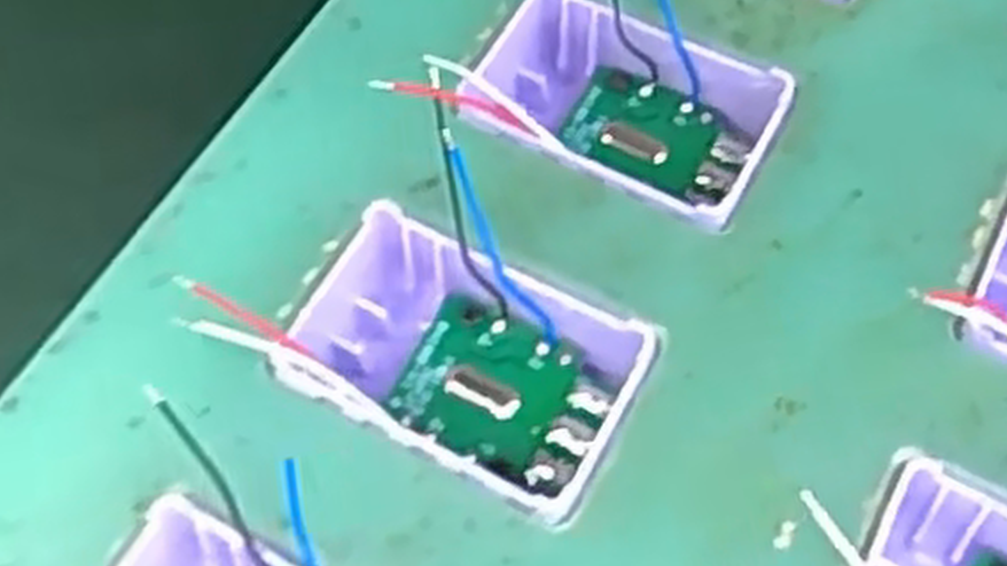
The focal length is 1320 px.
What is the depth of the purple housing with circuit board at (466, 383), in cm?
12.4
